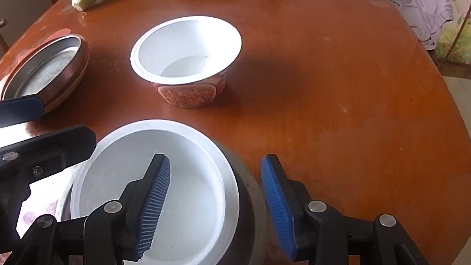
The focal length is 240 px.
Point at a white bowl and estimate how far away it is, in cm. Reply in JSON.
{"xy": [188, 49], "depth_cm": 28.2}
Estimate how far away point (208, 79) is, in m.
0.201
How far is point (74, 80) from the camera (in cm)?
24.5
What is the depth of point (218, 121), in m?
0.233
